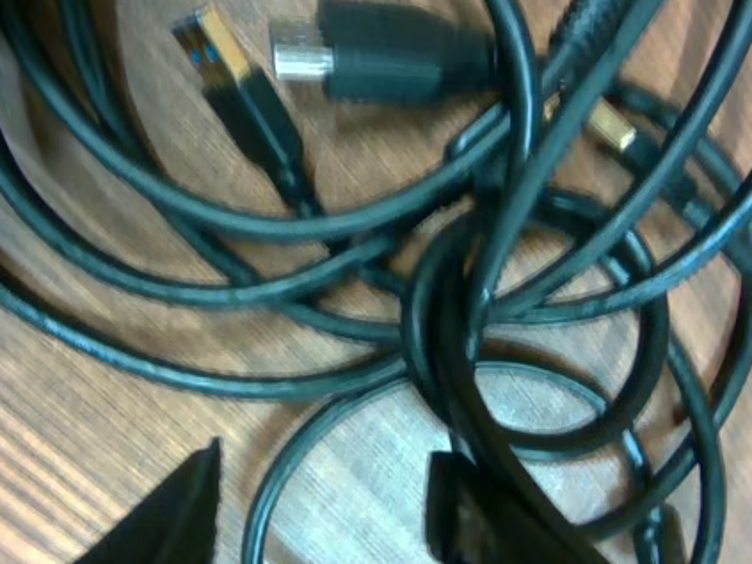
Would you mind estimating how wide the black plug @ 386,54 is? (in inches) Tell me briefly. roughly 0.8in
